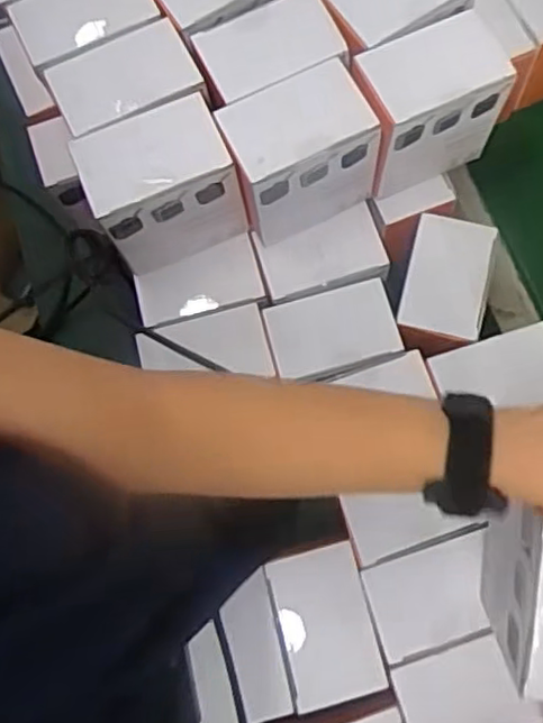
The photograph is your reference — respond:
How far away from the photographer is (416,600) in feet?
1.710

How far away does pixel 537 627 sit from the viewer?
0.393 m

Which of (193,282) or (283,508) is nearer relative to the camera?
(283,508)

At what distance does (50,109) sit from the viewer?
63.1 centimetres

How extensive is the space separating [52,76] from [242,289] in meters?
0.206

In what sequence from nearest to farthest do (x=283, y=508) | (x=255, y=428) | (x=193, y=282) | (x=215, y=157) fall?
1. (x=255, y=428)
2. (x=215, y=157)
3. (x=283, y=508)
4. (x=193, y=282)

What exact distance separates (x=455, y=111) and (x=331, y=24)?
0.359 feet

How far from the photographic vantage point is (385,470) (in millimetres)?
348

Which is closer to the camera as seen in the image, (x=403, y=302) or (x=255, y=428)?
(x=255, y=428)

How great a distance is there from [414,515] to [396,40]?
0.337 m

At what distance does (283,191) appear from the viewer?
1.655 ft

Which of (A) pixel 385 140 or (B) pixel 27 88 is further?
(B) pixel 27 88

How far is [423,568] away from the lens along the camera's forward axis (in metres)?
0.525

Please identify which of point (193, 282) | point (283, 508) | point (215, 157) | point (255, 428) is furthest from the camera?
point (193, 282)

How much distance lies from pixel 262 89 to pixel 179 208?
0.100m

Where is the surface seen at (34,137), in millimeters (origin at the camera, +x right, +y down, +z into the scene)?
(-205, -194, 635)

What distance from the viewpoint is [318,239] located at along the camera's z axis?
0.586 meters

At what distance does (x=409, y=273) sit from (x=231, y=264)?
14.3 centimetres

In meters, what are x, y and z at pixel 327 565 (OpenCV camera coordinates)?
(0.040, 0.141, 0.526)

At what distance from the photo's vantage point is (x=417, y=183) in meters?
0.588

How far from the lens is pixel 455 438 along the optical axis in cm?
34.1

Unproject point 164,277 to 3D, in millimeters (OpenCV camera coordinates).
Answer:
(-85, -68, 594)

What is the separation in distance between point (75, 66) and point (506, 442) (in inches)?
15.26
